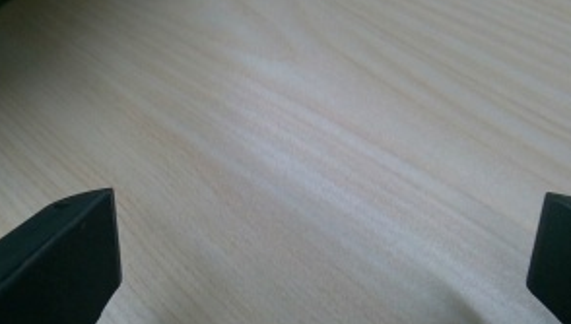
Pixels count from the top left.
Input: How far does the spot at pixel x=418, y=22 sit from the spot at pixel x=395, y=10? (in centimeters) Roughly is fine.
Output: About 1 centimeter
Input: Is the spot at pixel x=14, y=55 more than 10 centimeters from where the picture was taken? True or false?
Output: True
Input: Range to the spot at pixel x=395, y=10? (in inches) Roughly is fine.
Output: About 7 inches
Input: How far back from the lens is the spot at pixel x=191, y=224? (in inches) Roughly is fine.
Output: About 5 inches
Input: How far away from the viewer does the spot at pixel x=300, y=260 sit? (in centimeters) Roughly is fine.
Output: About 12 centimeters
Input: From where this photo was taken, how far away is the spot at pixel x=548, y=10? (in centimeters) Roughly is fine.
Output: About 17 centimeters
